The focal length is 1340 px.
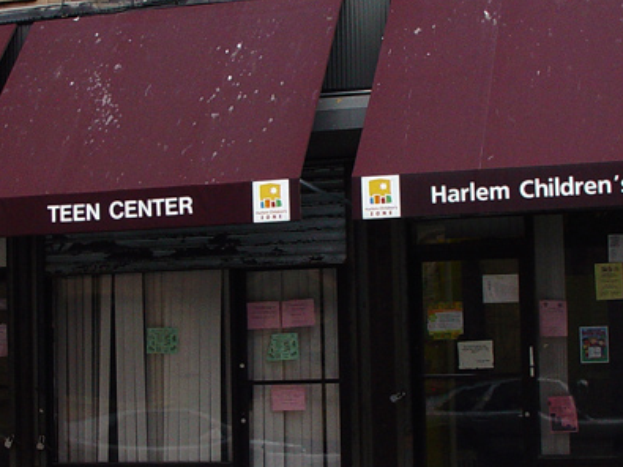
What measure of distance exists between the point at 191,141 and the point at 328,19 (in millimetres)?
1615

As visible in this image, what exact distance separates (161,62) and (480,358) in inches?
140

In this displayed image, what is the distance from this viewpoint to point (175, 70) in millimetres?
10917

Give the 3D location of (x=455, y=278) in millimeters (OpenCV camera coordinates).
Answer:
(1180, 370, 11151)

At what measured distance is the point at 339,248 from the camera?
36.8 ft

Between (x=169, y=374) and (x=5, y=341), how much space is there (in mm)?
1561

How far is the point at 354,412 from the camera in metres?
11.1

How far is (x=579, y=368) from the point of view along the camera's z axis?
35.7ft

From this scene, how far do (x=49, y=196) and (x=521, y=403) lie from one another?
13.5ft

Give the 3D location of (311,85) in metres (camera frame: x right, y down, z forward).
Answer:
(0.00, -1.14, 10.36)

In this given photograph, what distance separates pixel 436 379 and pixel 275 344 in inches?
56.1

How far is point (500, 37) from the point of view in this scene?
10.3 m

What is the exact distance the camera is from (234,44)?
10944 millimetres

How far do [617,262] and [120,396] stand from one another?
4.42 meters

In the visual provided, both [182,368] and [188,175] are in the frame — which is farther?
[182,368]

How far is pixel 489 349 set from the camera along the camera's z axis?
36.2 ft

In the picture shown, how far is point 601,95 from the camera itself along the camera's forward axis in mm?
9642

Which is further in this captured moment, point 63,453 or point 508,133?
point 63,453

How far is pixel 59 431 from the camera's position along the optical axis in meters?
12.0

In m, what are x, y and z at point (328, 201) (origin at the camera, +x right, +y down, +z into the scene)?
(0.14, -0.27, 11.22)

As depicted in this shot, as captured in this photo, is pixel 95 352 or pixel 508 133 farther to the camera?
pixel 95 352
